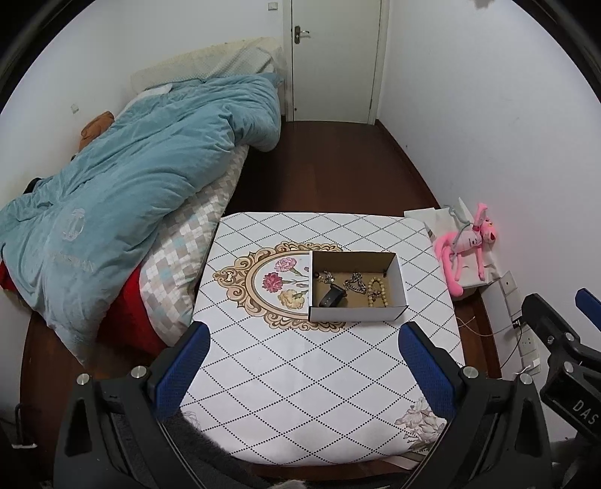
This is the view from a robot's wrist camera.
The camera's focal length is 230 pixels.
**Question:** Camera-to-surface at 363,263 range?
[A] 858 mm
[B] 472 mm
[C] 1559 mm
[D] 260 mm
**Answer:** B

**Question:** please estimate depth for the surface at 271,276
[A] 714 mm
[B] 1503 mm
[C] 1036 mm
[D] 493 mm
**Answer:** D

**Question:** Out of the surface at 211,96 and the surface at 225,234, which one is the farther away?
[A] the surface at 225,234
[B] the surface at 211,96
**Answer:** B

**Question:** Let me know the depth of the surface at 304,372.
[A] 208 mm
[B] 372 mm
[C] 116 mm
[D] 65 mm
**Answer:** B

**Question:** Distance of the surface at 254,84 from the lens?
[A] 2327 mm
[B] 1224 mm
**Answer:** B

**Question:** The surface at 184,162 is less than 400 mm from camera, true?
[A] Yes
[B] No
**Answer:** B

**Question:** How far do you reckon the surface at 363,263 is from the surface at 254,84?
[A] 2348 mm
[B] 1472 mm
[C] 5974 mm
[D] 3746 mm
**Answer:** B

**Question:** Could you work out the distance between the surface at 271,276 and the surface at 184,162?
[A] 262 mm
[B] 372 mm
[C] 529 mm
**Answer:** B

